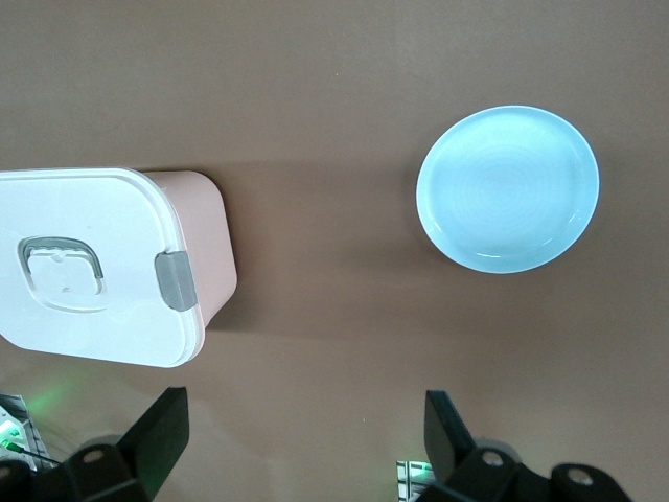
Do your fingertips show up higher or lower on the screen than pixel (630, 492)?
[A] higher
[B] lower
[A]
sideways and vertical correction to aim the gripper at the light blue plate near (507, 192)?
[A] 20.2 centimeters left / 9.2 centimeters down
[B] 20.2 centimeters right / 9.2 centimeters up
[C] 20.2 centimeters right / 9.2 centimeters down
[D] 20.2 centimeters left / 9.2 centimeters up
[B]
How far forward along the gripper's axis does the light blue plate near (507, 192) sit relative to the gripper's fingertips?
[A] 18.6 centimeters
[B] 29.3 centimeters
[B]
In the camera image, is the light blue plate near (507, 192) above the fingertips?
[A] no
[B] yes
[B]
